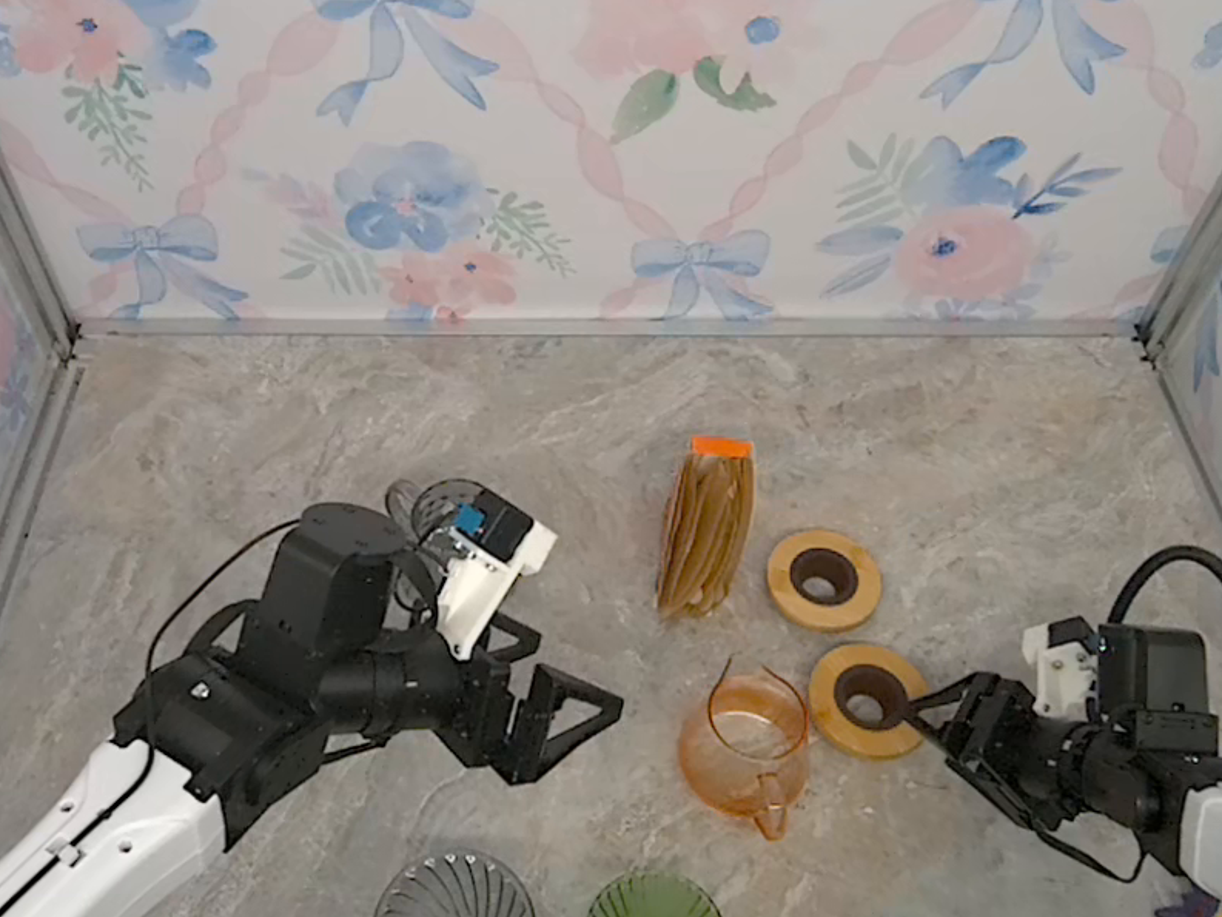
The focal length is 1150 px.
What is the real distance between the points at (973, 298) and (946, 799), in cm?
58.9
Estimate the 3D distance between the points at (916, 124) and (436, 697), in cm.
76.0
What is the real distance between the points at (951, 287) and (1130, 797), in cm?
70.9
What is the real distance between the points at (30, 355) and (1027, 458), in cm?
104.9
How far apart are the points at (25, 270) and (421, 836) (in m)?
0.719
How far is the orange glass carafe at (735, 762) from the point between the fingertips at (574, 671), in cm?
28.1
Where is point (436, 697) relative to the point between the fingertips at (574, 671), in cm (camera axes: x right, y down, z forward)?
-8.0, -0.2, -8.7
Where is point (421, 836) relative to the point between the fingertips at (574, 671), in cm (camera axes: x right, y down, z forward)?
-11.4, 15.8, 15.5
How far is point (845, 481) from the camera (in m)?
1.128
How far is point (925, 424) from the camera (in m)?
1.177
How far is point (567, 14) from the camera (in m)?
1.017
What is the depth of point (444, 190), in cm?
115.6
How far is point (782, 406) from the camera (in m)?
1.185
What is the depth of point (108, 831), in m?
0.495
